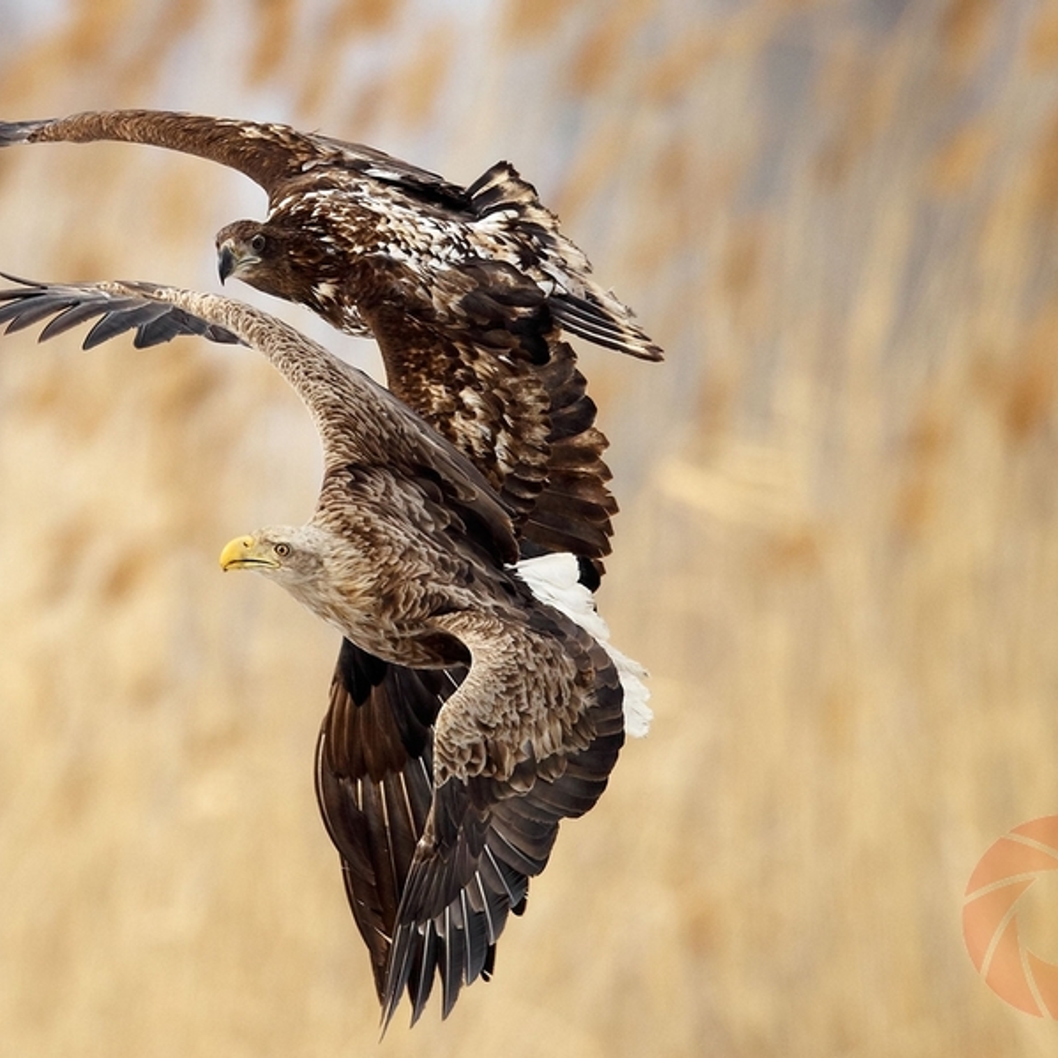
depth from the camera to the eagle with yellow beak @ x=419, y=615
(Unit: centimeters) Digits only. 421
